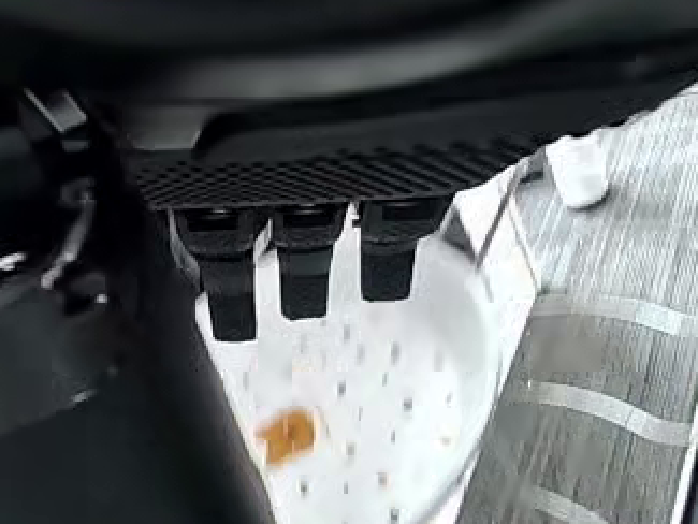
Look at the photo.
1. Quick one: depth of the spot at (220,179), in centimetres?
7.6
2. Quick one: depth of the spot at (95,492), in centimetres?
5.9
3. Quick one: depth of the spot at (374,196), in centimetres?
9.1
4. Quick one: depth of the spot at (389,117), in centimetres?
6.5
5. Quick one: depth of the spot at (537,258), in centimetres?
100.1
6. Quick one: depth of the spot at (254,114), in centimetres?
6.2
